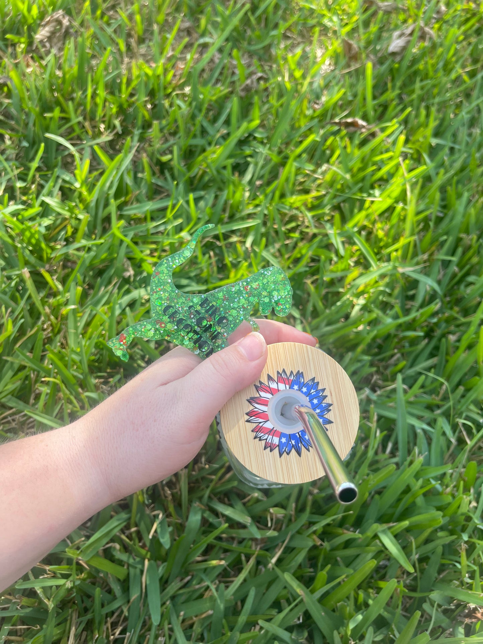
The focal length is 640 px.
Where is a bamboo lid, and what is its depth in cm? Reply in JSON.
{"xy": [283, 433], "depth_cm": 33.1}
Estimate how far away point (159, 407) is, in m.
0.315
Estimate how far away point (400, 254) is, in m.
0.451
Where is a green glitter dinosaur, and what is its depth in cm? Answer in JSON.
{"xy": [204, 308], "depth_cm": 33.6}
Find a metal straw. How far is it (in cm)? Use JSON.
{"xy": [326, 455], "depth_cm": 26.0}
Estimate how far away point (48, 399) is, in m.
0.378
